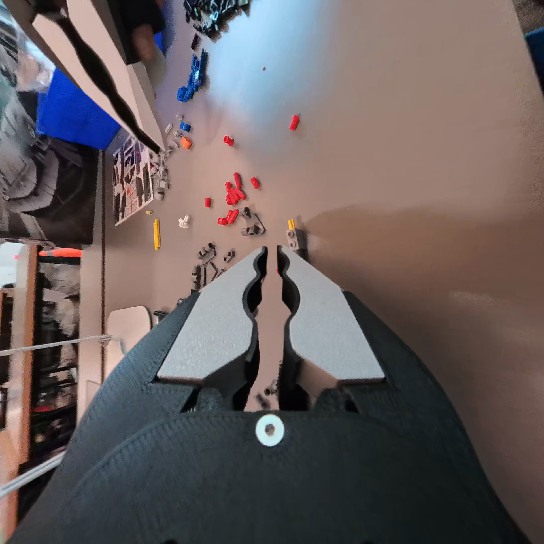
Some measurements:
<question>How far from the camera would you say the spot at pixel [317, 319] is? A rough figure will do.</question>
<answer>approx. 8 centimeters</answer>
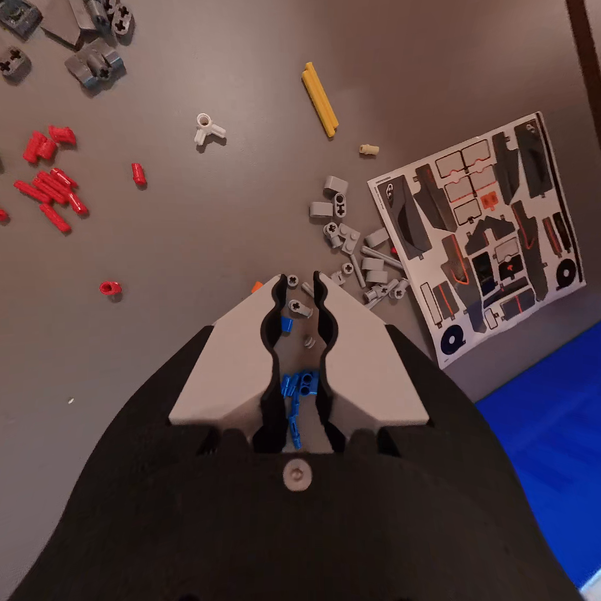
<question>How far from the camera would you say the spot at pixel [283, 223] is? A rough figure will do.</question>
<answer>approx. 16 centimeters</answer>
